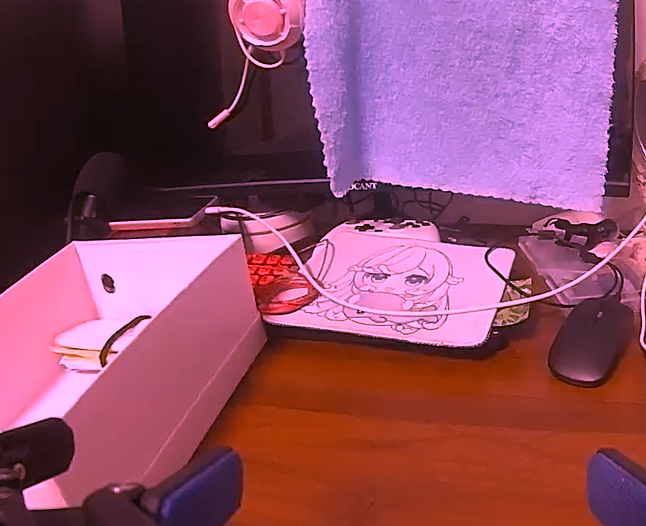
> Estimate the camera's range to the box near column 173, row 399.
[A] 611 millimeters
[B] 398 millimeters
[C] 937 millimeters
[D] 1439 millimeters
[B] 398 millimeters
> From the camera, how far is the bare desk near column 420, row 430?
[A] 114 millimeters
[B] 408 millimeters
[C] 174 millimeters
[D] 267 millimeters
[B] 408 millimeters
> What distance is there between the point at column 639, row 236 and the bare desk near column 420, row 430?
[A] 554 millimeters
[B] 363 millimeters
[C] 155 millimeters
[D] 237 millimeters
[B] 363 millimeters
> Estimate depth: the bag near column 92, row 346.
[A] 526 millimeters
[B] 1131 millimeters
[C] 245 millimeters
[A] 526 millimeters
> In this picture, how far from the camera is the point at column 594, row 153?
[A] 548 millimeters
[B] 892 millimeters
[A] 548 millimeters
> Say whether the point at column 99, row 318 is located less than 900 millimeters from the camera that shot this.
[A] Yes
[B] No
[A] Yes
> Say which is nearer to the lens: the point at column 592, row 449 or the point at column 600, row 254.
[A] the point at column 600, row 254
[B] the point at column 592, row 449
[B] the point at column 592, row 449
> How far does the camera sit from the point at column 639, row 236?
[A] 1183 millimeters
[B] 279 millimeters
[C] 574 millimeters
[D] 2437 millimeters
[C] 574 millimeters
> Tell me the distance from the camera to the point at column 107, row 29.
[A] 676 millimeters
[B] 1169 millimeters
[A] 676 millimeters
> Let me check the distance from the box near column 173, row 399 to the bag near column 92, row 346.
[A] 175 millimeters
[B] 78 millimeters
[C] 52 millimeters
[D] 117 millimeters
[A] 175 millimeters
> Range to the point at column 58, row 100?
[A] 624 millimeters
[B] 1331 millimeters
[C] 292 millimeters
[A] 624 millimeters
